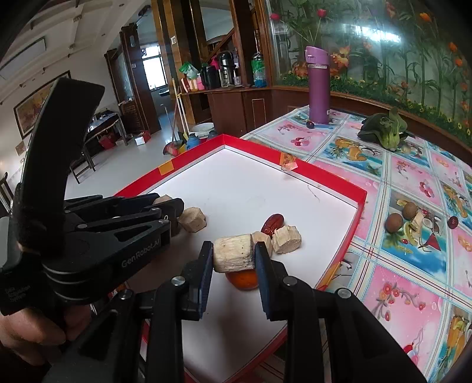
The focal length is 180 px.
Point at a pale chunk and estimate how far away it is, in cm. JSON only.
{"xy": [233, 253], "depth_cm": 11.2}
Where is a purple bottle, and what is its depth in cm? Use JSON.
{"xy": [317, 57], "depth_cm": 32.0}
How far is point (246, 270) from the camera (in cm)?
12.9
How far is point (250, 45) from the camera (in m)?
1.141
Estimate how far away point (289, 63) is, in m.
1.080
